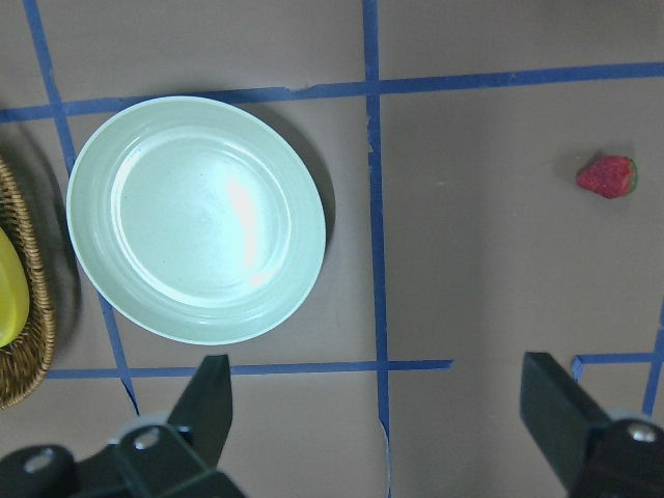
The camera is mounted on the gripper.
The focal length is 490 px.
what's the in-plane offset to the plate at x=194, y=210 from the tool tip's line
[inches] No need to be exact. Left: 5 inches and up: 1 inch
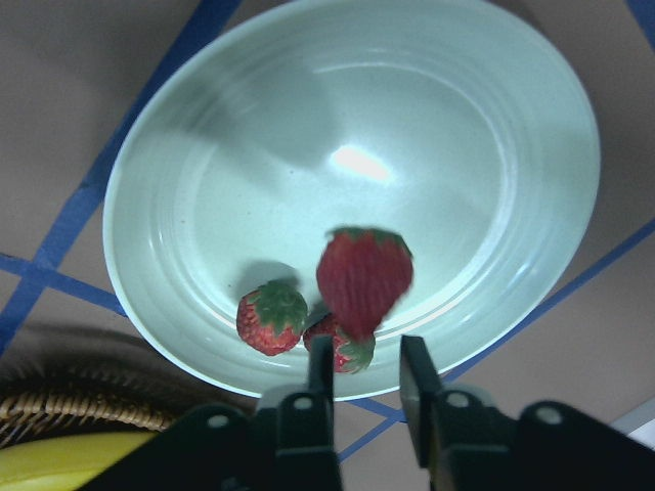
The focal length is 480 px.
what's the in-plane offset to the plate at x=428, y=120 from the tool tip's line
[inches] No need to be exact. Right: 1 inch and up: 3 inches
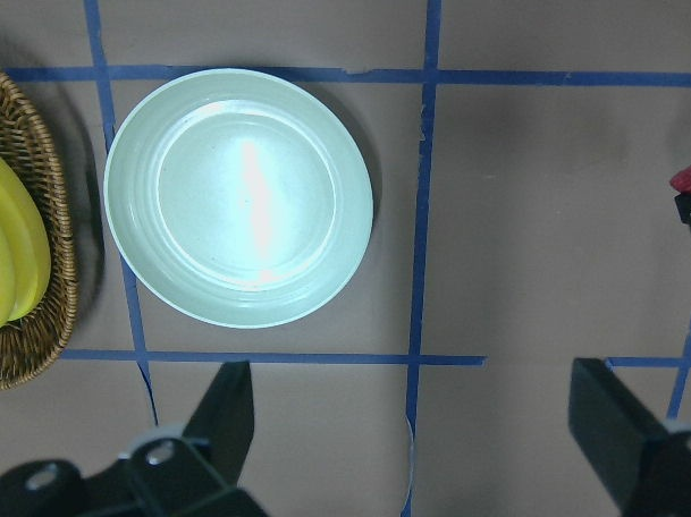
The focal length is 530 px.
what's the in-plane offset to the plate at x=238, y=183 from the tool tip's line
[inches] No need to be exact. Left: 5 inches and up: 1 inch
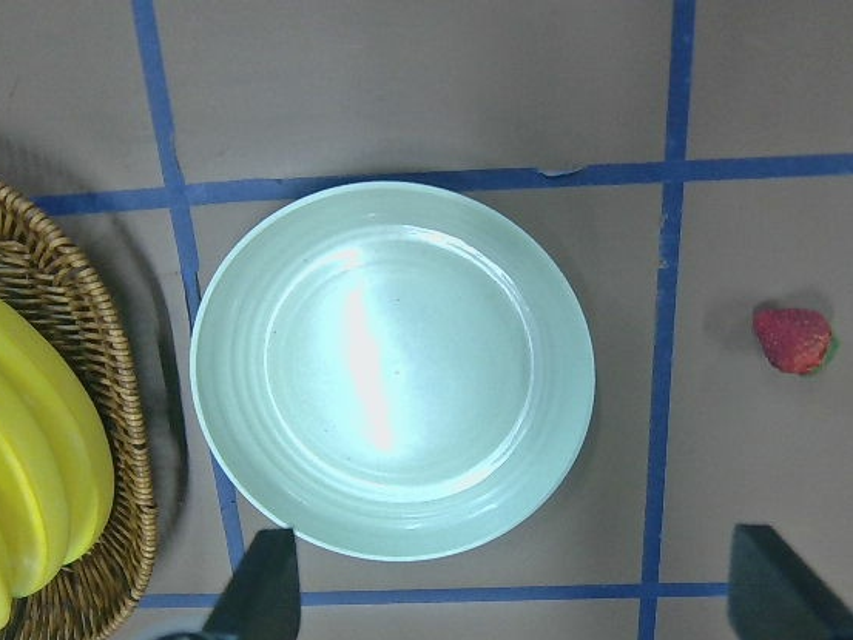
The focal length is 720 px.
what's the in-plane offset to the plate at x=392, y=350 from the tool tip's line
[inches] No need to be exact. Left: 2 inches and up: 0 inches
